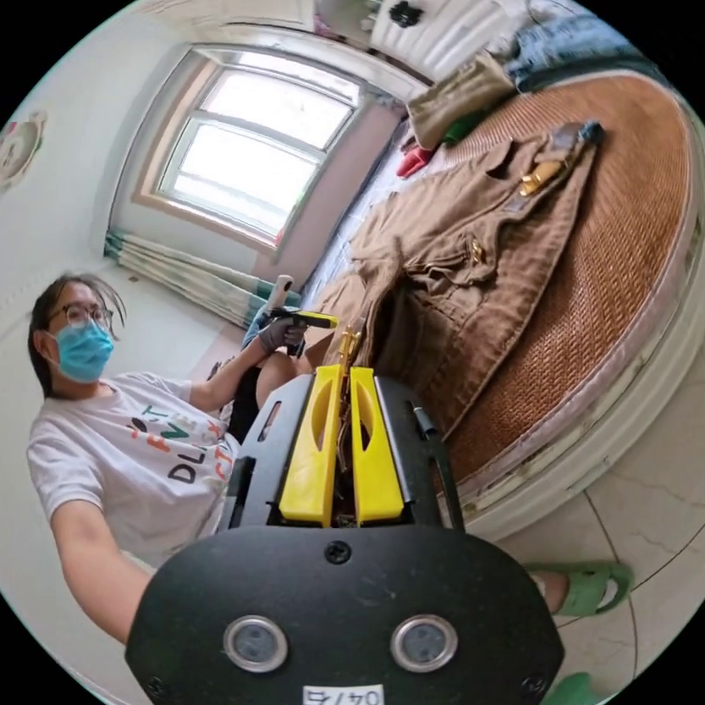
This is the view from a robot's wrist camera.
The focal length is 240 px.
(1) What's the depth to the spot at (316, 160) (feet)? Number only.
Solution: 7.1
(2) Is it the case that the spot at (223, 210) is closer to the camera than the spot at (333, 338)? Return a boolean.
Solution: False
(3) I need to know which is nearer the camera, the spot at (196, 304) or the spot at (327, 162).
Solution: spot at (327, 162)
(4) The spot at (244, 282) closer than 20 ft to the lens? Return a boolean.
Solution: True
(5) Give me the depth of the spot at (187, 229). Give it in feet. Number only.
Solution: 7.3
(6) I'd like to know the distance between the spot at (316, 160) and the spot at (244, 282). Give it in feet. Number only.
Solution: 5.3
